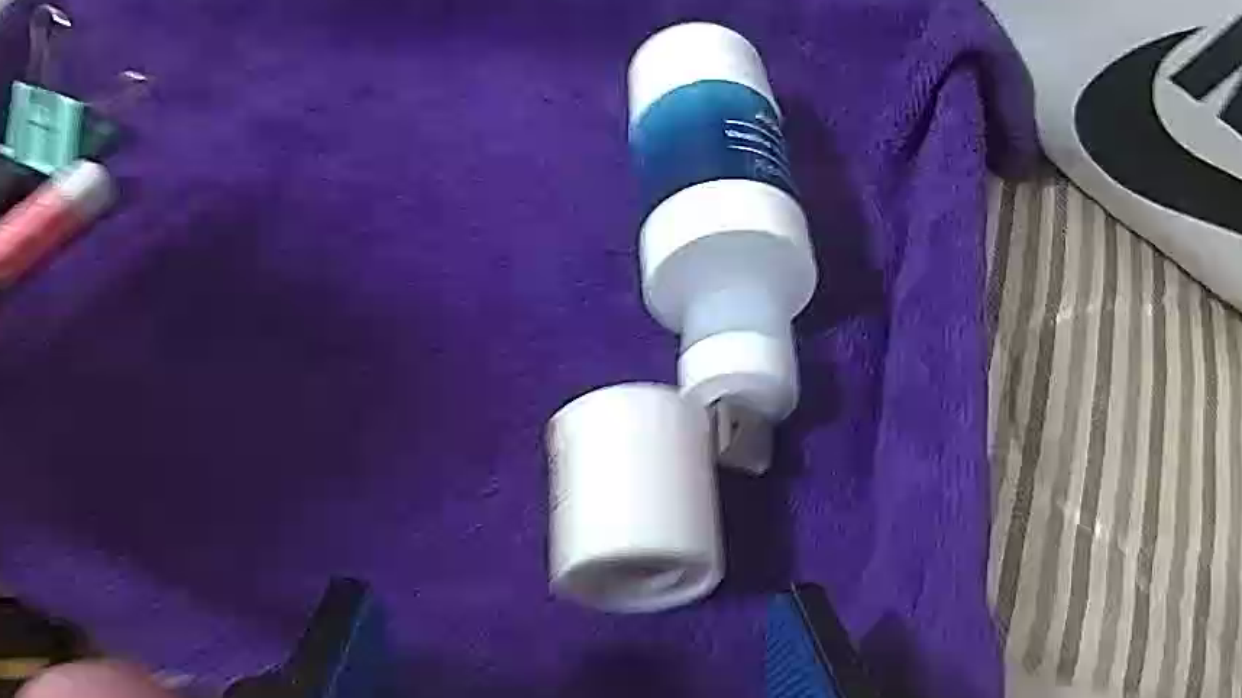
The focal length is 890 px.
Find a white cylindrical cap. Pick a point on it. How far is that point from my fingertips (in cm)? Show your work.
Where the fingertips would meet: at (584, 619), depth ≈ 12.9 cm
White cylindrical cap: at (634, 490), depth ≈ 14.5 cm
Ahead = object depth − fingertip depth = 14.5 − 12.9 = 1.6 cm
Right of the fingertips ≈ 0.8 cm
Down from the fingertips ≈ -1.8 cm
Total distance = √(ahead² + right² + down²) = √(1.6² + 0.8² + (-1.8)²) = 2.5 cm
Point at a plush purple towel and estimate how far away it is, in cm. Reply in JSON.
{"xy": [345, 287], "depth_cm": 21.1}
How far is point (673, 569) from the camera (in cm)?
14.3
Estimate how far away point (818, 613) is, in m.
0.106
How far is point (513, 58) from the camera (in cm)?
25.2
